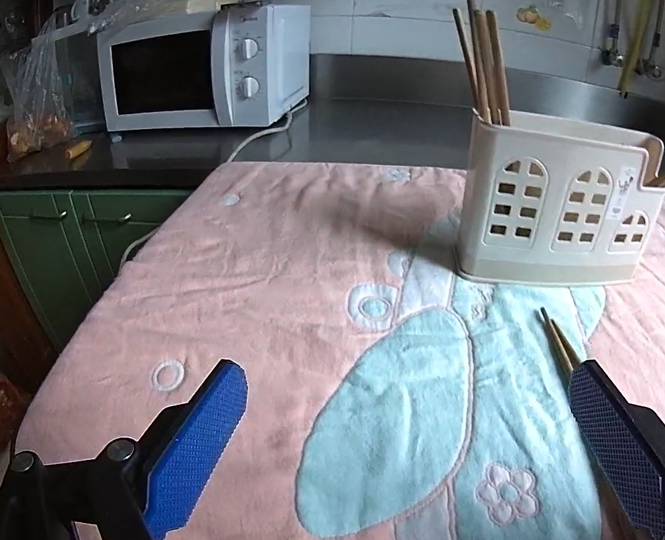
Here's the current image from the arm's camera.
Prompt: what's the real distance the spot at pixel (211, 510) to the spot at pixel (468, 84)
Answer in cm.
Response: roughly 106.7 centimetres

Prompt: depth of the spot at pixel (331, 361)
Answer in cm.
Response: roughly 28.2 centimetres

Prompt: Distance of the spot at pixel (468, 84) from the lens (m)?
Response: roughly 0.948 metres

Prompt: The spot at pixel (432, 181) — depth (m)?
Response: roughly 0.524 metres

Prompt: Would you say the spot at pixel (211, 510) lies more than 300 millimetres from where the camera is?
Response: no

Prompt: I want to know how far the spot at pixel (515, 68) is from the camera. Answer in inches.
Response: roughly 35.5 inches

